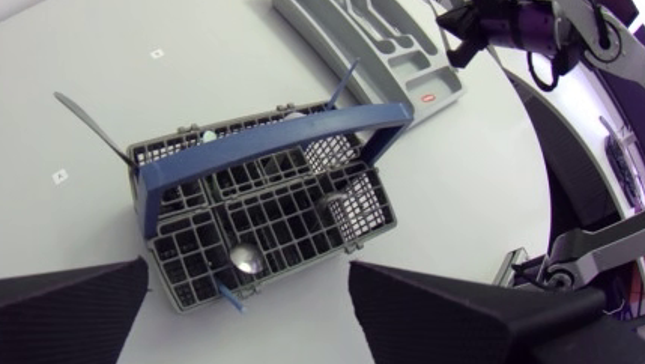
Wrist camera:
From where this photo was taken, how far away is the point at (349, 214)?
about 32.6 cm
Relative to the camera, is the point at (110, 53) nearer than the basket @ (268, 206)? Return a boolean.
false
Looking at this photo, what's the depth of the point at (24, 203)?
about 28.6 cm
Depth check: is the point at (426, 140) in front of the point at (284, 226) from the camera's point of view? Return a boolean.
false
